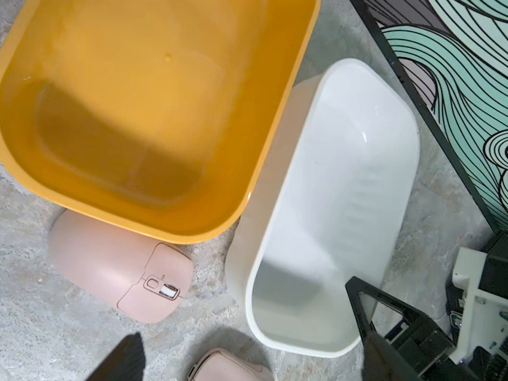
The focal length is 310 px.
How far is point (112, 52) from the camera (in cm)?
23.5
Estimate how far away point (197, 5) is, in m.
0.265
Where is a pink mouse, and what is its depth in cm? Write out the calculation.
Location: (119, 263)
Endpoints: (50, 231), (183, 298)
Apparent span = √((183 - 50)² + (298 - 231)²) = 149 px
Real span ≈ 10.7 cm
Depth = focal length × real span / apparent span = 310 × 10.7 / 149 = 22.3 cm
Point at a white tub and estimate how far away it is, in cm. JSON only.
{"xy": [321, 221], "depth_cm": 35.7}
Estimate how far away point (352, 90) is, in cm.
32.7
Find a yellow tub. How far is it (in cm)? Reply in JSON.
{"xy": [144, 70], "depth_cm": 24.8}
